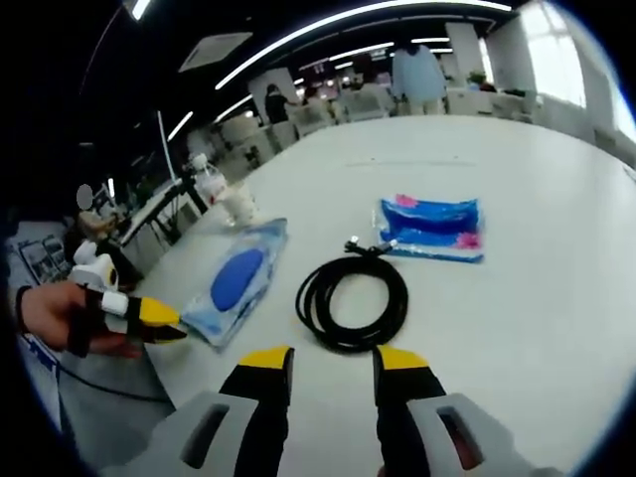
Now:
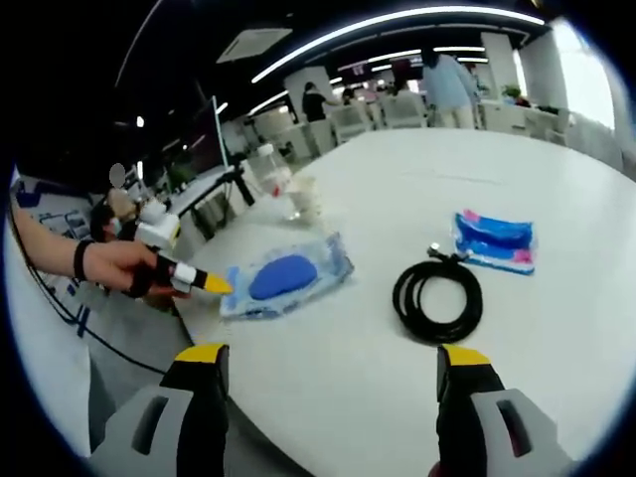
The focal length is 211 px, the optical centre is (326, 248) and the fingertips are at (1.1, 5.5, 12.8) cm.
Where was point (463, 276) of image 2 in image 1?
[385, 272]
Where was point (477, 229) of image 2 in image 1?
[407, 214]
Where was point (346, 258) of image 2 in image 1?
[269, 263]
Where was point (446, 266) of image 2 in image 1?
[364, 262]
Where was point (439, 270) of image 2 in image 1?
[356, 267]
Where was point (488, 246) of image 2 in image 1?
[422, 234]
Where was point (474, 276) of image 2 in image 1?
[397, 271]
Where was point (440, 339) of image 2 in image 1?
[349, 347]
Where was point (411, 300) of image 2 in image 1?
[320, 303]
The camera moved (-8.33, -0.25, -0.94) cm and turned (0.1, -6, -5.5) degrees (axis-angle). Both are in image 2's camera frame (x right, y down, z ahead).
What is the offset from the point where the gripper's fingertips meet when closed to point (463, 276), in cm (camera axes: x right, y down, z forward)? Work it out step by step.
Same point in image 1: (385, 272)
Lens distortion: too large to triangulate
Depth by eye ~ 21.0 cm
Right of the camera ~ 16.1 cm
Down from the camera ~ 3.3 cm
Offset = (right, down, depth) - fingertips = (16.1, 3.3, 21.0) - (1.1, 5.5, 12.8) = (15.0, -2.2, 8.2) cm
Between the fingers? no
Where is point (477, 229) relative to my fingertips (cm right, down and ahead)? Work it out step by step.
Same point in image 1: (407, 214)
Lens distortion: too large to triangulate
Depth by eye ~ 23.6 cm
Right of the camera ~ 20.7 cm
Down from the camera ~ -2.7 cm
Offset = (right, down, depth) - fingertips = (20.7, -2.7, 23.6) - (1.1, 5.5, 12.8) = (19.6, -8.2, 10.8) cm
Between the fingers? no
